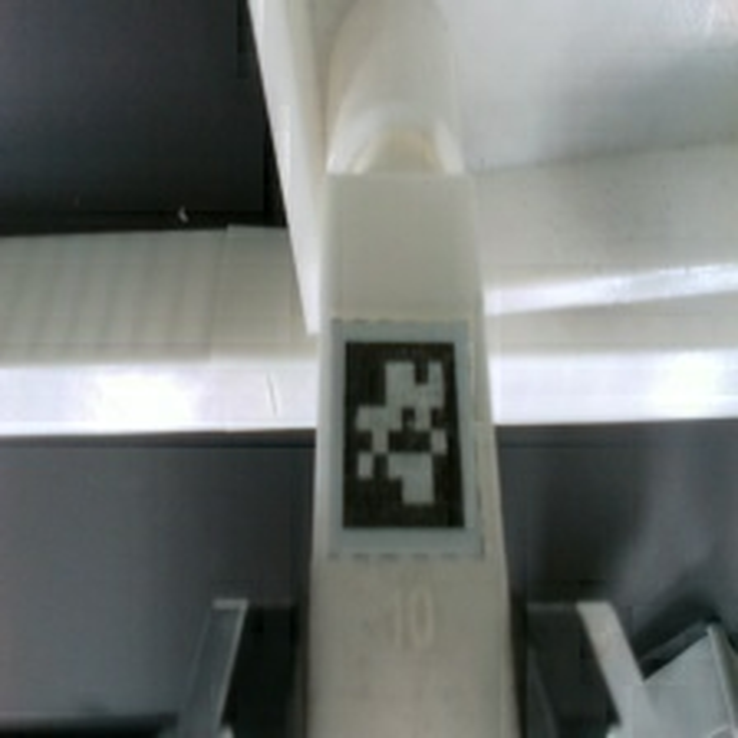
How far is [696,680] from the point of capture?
326 millimetres

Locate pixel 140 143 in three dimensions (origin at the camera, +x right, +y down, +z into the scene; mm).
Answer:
(-68, -36, 152)

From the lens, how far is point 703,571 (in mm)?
291

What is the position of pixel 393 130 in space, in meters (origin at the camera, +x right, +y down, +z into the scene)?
(0.004, -0.029, 0.114)

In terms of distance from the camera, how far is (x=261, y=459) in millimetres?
234

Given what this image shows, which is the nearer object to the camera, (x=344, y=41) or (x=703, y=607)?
(x=344, y=41)

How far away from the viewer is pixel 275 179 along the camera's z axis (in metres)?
0.157

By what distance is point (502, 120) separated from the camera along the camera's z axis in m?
0.144

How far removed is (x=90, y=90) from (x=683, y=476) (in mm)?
253

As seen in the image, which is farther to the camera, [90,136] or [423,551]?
[90,136]

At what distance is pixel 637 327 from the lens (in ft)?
0.481

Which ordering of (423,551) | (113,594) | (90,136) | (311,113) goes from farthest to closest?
(113,594) → (90,136) → (311,113) → (423,551)

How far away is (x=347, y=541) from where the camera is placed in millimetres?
75

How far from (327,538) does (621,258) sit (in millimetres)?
111

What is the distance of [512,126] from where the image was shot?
0.145 m

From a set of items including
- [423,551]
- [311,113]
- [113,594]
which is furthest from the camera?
[113,594]

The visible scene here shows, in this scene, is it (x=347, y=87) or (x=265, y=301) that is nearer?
(x=347, y=87)

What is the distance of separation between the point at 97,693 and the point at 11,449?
194 mm

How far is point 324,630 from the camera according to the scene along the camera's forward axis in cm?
7.2

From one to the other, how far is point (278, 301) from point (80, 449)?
129 millimetres

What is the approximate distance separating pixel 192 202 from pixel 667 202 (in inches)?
5.67

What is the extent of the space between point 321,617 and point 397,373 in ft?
0.079

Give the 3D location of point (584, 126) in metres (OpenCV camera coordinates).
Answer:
(0.058, -0.037, 0.145)
